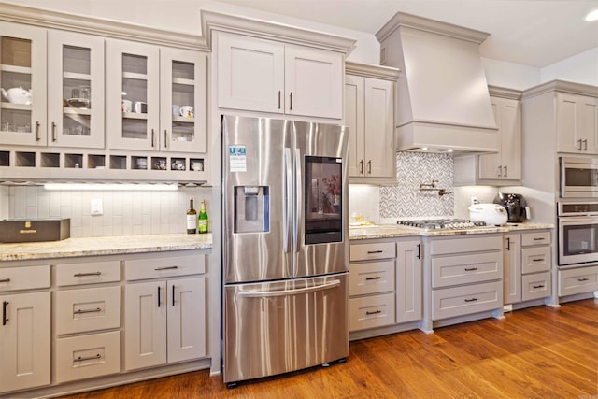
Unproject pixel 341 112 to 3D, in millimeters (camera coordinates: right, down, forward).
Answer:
(324, -662, 2211)

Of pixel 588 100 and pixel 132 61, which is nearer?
pixel 132 61

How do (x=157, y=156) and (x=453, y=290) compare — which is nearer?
(x=157, y=156)

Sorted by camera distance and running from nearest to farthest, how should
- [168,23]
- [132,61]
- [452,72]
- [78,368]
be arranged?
[78,368]
[132,61]
[168,23]
[452,72]

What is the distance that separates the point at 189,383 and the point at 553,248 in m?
3.83

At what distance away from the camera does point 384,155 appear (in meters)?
2.86

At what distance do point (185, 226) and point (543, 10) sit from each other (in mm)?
3877

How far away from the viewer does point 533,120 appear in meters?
3.41

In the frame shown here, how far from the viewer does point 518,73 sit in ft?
12.5

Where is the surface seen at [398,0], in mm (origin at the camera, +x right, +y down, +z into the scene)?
(880, -1761, 2566)

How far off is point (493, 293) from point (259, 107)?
2.80m

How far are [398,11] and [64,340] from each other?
3647 millimetres

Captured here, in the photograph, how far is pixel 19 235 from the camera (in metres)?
1.98

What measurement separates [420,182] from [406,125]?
0.85 meters

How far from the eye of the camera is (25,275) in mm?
1677

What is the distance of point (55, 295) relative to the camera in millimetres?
1728

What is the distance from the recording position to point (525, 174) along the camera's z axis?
3.51 metres

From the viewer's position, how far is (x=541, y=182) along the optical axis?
333 cm

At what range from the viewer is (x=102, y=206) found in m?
2.31

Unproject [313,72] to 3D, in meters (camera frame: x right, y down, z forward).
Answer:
(0.11, -0.94, 2.15)

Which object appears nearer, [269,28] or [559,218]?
[269,28]

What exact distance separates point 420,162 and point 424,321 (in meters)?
1.72

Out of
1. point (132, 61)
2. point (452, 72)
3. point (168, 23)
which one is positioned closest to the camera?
point (132, 61)
